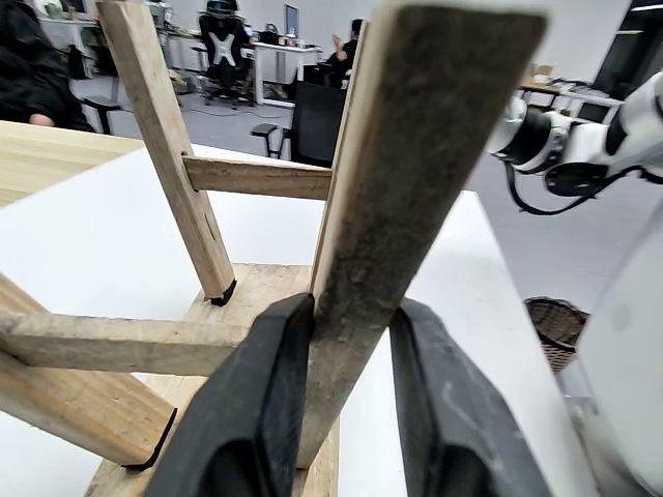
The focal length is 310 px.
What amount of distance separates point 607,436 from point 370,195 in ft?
0.957

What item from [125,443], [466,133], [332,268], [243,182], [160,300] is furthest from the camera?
[160,300]

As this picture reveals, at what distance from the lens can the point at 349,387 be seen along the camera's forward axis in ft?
0.353

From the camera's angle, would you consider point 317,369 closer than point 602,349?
Yes

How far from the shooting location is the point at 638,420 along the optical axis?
7.52 inches

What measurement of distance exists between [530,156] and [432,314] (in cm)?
38.1

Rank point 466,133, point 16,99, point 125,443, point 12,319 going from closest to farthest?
point 466,133
point 12,319
point 125,443
point 16,99

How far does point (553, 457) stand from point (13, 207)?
674mm

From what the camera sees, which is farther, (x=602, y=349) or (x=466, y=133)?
(x=602, y=349)

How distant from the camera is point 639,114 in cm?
28.8

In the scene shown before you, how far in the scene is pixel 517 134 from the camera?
349mm

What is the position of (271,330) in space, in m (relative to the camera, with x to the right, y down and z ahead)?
(-0.016, 0.013, 0.070)

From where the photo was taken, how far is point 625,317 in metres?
0.219

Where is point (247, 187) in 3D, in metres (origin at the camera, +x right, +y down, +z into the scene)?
(-0.072, -0.065, 0.235)

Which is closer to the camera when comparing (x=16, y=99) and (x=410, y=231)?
(x=410, y=231)

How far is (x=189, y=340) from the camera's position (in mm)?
102

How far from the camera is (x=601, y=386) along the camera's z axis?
0.747ft

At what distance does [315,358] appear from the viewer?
3.80 inches

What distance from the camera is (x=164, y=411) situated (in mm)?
180

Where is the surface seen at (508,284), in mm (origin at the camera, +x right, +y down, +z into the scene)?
(216, 13, 413)

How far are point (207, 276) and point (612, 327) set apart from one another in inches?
12.38

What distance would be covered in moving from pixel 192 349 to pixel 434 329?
3.06 inches

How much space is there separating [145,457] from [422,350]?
177 millimetres
